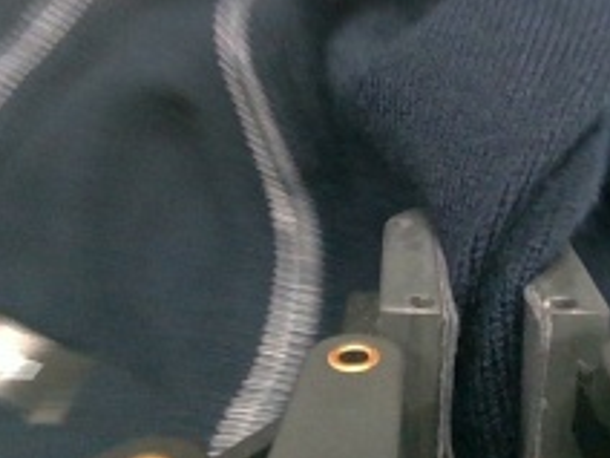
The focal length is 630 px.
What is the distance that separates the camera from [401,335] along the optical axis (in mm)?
81

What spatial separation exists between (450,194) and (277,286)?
0.262 ft

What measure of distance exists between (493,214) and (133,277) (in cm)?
12.6

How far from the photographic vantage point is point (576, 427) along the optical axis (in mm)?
76

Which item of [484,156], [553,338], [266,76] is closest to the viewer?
[553,338]

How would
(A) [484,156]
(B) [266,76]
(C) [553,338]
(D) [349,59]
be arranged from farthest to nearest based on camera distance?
1. (B) [266,76]
2. (D) [349,59]
3. (A) [484,156]
4. (C) [553,338]

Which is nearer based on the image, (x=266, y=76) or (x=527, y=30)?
(x=527, y=30)

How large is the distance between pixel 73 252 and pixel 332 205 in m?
0.080

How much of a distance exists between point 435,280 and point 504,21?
5.7cm

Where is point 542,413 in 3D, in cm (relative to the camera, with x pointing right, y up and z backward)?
(3.1, -2.4, -7.9)

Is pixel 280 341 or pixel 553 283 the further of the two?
pixel 280 341

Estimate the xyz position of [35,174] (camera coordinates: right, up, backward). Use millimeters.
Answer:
(-81, 17, -207)

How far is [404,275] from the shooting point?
0.090 metres

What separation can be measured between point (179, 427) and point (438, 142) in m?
0.103

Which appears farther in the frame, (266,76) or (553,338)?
(266,76)

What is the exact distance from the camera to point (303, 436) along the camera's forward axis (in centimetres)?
6.1

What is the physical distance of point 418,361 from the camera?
8.1 centimetres

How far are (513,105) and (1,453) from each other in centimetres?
15.7

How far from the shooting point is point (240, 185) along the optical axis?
0.622 feet

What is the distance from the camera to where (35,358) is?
18.8cm

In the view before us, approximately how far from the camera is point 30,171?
0.208 m

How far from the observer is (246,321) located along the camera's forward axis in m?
0.175

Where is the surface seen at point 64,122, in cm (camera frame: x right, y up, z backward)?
(-7.4, 3.3, -20.8)
